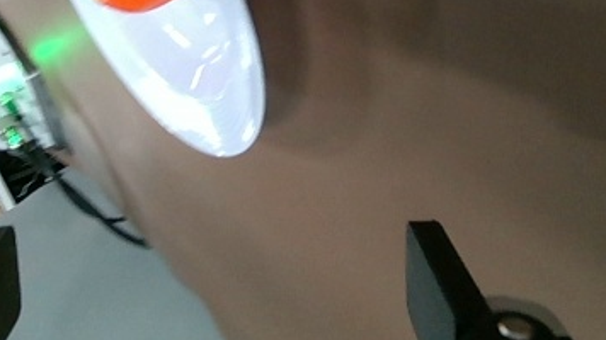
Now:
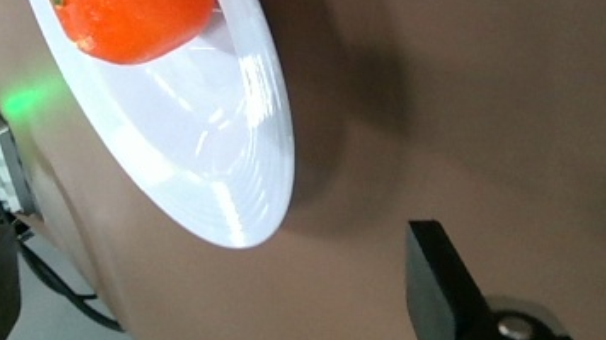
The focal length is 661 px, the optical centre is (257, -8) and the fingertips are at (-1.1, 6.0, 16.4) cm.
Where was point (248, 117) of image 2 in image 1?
[232, 52]
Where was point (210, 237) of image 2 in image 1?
[206, 150]
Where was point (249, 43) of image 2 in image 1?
out of view
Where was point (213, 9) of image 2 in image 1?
out of view
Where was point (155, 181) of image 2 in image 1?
[163, 109]
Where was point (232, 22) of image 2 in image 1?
out of view
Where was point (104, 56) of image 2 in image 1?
[116, 7]
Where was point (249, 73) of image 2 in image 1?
[229, 18]
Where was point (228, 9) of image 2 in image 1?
out of view
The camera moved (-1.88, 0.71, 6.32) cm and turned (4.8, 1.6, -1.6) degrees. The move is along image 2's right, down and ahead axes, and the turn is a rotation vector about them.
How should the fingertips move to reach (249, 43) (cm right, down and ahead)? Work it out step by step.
In image 1: out of view, so can't triangulate
Depth ≈ 21.5 cm
Right of the camera = (x − centre x) × depth / focal length = (249 − 257) × 21.5 / 661 = -0.3 cm
Down from the camera = (y − centre y) × depth / focal length = (43 − (-8)) × 21.5 / 661 = 1.7 cm
From the fingertips = (right, down, depth) − fingertips = (-0.3, 1.7, 21.5) − (-1.1, 6.0, 16.4) = (0.8, -4.3, 5.1) cm
Between the fingers? no
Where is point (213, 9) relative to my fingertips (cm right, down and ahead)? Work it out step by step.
In image 1: out of view, so can't triangulate
Depth ≈ 26.6 cm
Right of the camera = (x − centre x) × depth / focal length = (213 − 257) × 26.6 / 661 = -1.8 cm
Down from the camera = (y − centre y) × depth / focal length = (9 − (-8)) × 26.6 / 661 = 0.7 cm
From the fingertips = (right, down, depth) − fingertips = (-1.8, 0.7, 26.6) − (-1.1, 6.0, 16.4) = (-0.7, -5.3, 10.2) cm
Between the fingers? no
